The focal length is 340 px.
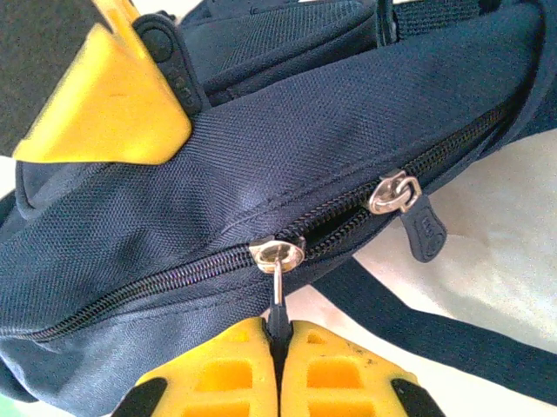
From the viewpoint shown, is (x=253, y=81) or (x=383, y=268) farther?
(x=383, y=268)

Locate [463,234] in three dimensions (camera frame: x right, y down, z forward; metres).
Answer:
(0.116, 0.014, 0.214)

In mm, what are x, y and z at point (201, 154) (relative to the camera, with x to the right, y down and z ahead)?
(-21, -16, 92)

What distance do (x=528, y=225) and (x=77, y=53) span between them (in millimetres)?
239

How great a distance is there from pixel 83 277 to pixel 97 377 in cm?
5.2

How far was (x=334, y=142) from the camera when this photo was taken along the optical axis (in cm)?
8.8

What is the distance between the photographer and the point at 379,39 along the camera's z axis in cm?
10.3

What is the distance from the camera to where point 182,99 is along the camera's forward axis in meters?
0.091

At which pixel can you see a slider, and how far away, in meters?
(277,254), 0.087 meters

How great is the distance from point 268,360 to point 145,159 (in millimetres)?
60

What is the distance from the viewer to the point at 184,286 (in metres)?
0.098

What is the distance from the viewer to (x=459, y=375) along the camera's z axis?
0.614ft

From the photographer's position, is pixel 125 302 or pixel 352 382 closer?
pixel 352 382

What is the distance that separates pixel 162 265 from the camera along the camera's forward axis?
0.096m

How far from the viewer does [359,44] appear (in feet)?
0.339

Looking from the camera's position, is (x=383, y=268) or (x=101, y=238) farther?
(x=383, y=268)

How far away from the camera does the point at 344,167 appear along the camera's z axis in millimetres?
89

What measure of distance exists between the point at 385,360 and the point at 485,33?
0.094 metres
